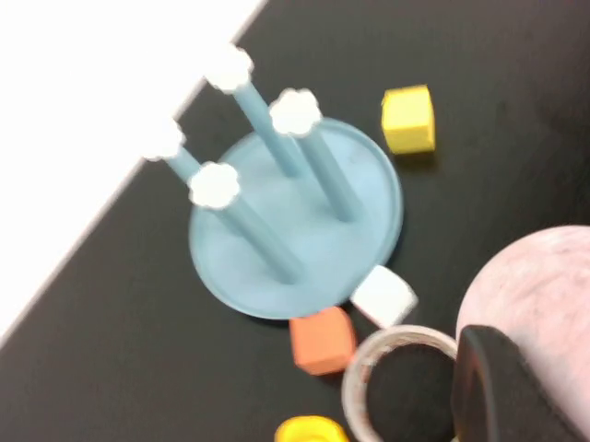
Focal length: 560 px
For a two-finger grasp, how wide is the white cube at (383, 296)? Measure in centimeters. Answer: 3.9cm, roughly.
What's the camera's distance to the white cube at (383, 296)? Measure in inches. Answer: Depth: 15.6in.
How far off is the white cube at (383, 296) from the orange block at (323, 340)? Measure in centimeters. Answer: roughly 5.2cm
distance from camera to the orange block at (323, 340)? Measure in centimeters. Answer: I'd say 39.0cm.
